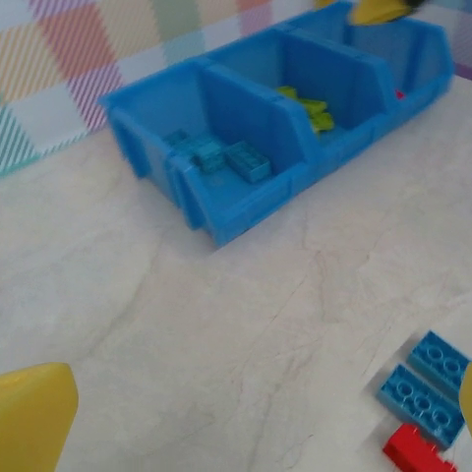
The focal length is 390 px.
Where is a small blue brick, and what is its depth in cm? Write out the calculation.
Location: (404, 393)
Endpoints: (410, 423), (434, 390)
Size in pixels = sqrt((434 - 410)^2 + (423 - 390)^2) = 41 px
Actual size: about 3.4 cm
Distance = focal length * actual size / size in pixels = 390 * 3.4 / 41 = 32.3 cm
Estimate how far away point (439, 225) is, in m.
0.457
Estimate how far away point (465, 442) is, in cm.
30.4
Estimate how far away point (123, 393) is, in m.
0.346
